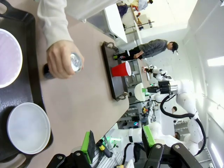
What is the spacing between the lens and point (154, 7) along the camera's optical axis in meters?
3.346

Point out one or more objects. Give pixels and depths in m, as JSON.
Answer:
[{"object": "can", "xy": [75, 62], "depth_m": 0.295}]

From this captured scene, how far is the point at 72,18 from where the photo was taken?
52.1 cm

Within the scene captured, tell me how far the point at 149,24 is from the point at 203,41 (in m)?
1.781

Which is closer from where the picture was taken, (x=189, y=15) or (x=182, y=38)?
(x=189, y=15)

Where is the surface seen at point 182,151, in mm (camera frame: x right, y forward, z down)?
(54, 77, 50)

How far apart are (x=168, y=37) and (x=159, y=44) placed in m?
1.790

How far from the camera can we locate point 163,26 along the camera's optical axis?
337.3 centimetres

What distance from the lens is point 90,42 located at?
0.648 m

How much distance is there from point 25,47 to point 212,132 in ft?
13.374

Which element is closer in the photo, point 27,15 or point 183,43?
point 27,15

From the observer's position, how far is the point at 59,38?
278mm

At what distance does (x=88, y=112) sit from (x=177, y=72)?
4118 millimetres

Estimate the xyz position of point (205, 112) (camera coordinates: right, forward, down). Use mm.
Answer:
(2775, 2983, 776)

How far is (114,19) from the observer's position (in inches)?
47.82

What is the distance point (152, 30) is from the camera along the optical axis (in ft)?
11.497

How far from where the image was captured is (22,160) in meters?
0.205

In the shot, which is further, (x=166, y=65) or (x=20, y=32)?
(x=166, y=65)
